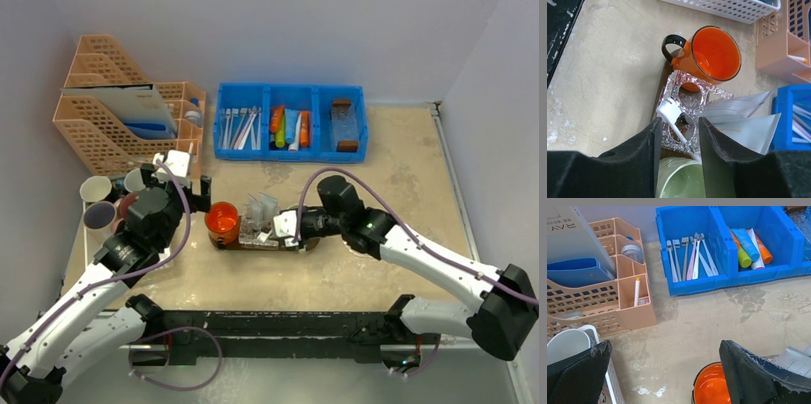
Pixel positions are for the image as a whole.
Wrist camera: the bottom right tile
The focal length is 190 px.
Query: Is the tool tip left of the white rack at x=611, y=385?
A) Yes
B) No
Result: B)
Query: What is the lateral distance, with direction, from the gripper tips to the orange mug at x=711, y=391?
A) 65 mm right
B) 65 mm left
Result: A)
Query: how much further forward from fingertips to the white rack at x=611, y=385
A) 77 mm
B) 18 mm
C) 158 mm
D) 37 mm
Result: D)
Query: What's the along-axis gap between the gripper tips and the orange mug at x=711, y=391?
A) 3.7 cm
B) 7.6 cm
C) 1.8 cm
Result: A)
